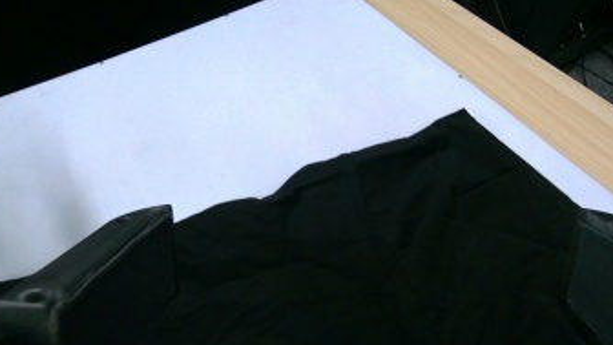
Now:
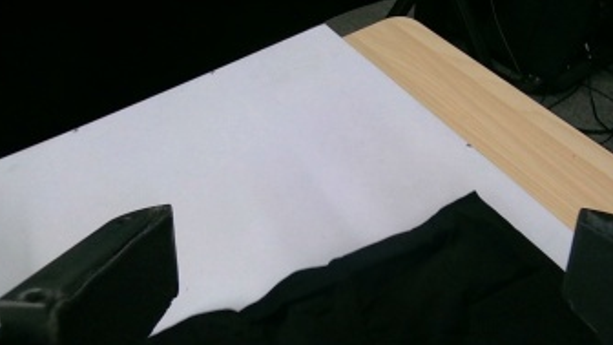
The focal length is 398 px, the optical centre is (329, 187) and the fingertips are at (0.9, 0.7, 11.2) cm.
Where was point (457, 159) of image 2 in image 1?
[449, 87]
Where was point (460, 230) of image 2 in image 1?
[451, 138]
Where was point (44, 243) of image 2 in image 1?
[79, 154]
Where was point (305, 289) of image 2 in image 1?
[316, 176]
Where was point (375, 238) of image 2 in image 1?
[377, 141]
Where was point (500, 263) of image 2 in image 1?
[484, 164]
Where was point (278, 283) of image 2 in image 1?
[292, 174]
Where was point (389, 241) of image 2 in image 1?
[389, 144]
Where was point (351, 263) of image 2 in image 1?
[356, 157]
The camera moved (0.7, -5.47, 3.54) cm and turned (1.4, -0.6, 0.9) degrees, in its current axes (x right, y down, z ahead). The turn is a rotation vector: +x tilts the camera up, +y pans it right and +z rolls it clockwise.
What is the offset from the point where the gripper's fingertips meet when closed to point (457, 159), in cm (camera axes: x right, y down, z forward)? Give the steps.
In image 1: (449, 87)
Lens distortion: small
Corrected for the turn = (449, 87) rotated by (-1.4, 0.6, -0.9) degrees = (451, 95)
Shift in y = 95 − 159 = -64 px
Pixels from centre = 95 − 187 = -92 px
Depth = (focal length × move down − pixels from centre × move ahead) / shift = (398 × (-5.47) − (-92) × 3.54) / (-64) = (-2177.06 − (-325.68)) / (-64) = -1851.38 / (-64) = 28.9 cm
Right of the camera = (x − centre x) × depth / focal length = (457 − 329) × 28.9 / 398 = 9.3 cm
Down from the camera = (y − centre y) × depth / focal length = (159 − 187) × 28.9 / 398 = -2.0 cm
Offset = (right, down, depth) − fingertips = (9.3, -2.0, 28.9) − (0.9, 0.7, 11.2) = (8.4, -2.7, 17.7) cm
Is that point where the fingertips would close? no
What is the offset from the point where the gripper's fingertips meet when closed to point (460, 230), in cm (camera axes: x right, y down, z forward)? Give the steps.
In image 1: (451, 138)
Lens distortion: small
Corrected for the turn = (451, 138) rotated by (-1.4, 0.6, -0.9) degrees = (455, 146)
Shift in y = 146 − 230 = -84 px
Pixels from centre = 146 − 187 = -41 px
Depth = (focal length × move down − pixels from centre × move ahead) / shift = (398 × (-5.47) − (-41) × 3.54) / (-84) = (-2177.06 − (-145.14)) / (-84) = -2031.92 / (-84) = 24.2 cm
Right of the camera = (x − centre x) × depth / focal length = (460 − 329) × 24.2 / 398 = 8.0 cm
Down from the camera = (y − centre y) × depth / focal length = (230 − 187) × 24.2 / 398 = 2.6 cm
Offset = (right, down, depth) − fingertips = (8.0, 2.6, 24.2) − (0.9, 0.7, 11.2) = (7.1, 1.9, 13.0) cm
Is that point where the fingertips would close? no
